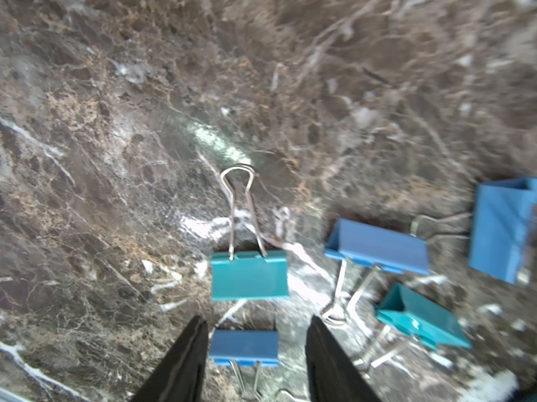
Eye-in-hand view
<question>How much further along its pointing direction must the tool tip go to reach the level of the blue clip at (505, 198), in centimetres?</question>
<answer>4.3</answer>
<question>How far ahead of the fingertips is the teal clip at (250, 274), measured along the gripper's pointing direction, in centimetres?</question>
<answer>4.7</answer>
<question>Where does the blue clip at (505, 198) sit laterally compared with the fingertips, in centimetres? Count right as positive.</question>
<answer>13.1</answer>
